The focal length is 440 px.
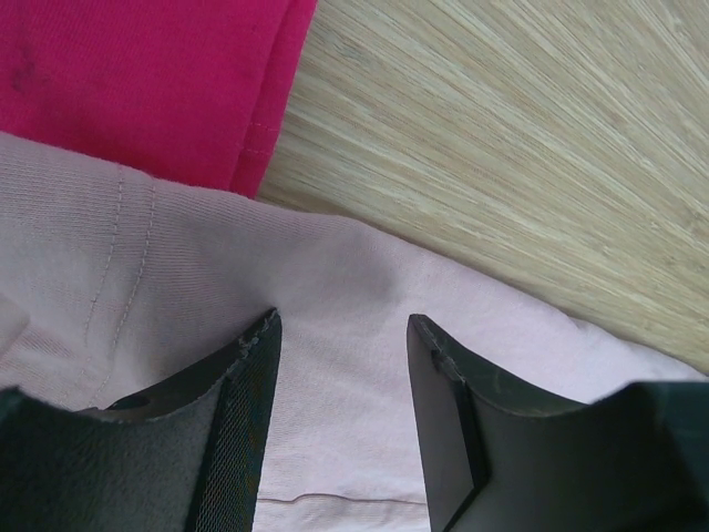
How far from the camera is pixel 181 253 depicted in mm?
110

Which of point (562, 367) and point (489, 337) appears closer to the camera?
point (489, 337)

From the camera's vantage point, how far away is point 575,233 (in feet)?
0.67

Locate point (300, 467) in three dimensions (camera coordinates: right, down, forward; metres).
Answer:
(-0.023, 0.084, 0.184)

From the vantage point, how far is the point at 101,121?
9.5 centimetres

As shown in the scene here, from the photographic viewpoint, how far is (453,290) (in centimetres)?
18.0

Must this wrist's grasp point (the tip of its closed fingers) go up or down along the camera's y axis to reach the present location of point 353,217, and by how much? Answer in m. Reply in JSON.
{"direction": "up", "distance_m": 0.036}

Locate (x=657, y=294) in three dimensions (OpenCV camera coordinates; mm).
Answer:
(181, 15, 258)

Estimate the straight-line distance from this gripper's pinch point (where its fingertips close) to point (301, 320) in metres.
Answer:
0.02

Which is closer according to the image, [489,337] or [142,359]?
[142,359]

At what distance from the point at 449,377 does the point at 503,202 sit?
11.0 centimetres

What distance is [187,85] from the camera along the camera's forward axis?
0.330 feet

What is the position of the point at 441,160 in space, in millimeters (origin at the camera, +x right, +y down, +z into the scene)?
(31, -39, 158)

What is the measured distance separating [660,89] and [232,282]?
0.676ft

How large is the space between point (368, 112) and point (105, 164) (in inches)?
3.13

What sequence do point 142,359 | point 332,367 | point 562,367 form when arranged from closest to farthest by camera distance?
point 142,359
point 332,367
point 562,367

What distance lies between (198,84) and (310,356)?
0.326 feet

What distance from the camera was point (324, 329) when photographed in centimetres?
15.9

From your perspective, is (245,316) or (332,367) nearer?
(245,316)

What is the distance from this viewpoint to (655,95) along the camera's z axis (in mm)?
195

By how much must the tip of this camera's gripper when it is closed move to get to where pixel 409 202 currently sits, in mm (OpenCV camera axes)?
(23, -42, 9)

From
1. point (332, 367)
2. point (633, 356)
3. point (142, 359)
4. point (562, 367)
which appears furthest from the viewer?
point (633, 356)

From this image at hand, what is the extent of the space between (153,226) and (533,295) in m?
0.17

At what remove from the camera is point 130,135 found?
0.10 meters

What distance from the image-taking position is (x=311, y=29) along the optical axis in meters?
0.12

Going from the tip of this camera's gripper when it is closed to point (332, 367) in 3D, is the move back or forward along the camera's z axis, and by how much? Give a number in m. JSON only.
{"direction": "forward", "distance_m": 0.020}
